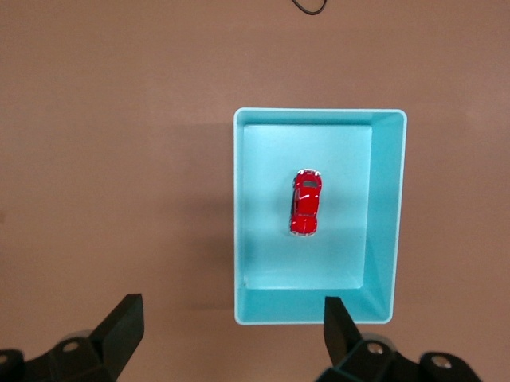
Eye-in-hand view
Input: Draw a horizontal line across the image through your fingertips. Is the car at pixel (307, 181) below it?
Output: No.
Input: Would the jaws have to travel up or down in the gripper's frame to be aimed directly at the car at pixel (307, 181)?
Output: The gripper should go up.
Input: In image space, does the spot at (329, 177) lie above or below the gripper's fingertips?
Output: The spot at (329, 177) appears above the gripper's fingertips in the picture.
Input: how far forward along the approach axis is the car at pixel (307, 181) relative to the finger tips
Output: 36.3cm forward.
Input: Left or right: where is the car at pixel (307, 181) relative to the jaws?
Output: My answer: right.
